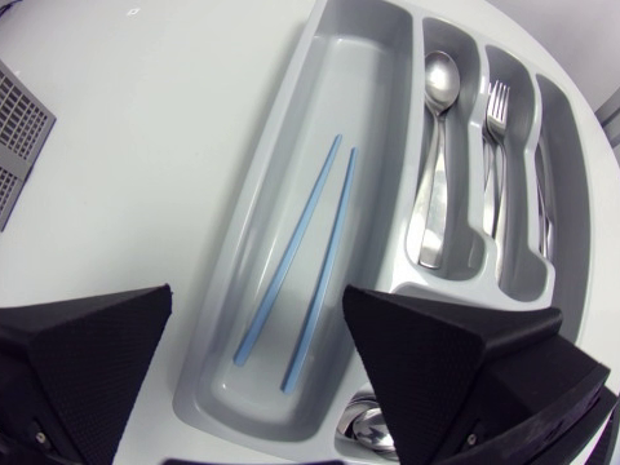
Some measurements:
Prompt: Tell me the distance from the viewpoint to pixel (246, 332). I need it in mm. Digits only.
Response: 177

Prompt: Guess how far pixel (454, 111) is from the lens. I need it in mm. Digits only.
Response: 227

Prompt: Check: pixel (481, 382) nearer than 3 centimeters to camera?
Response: No

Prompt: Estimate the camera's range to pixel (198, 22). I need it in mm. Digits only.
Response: 252

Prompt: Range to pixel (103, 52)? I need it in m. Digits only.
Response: 0.238

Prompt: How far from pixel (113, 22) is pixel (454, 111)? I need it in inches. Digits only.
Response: 17.0

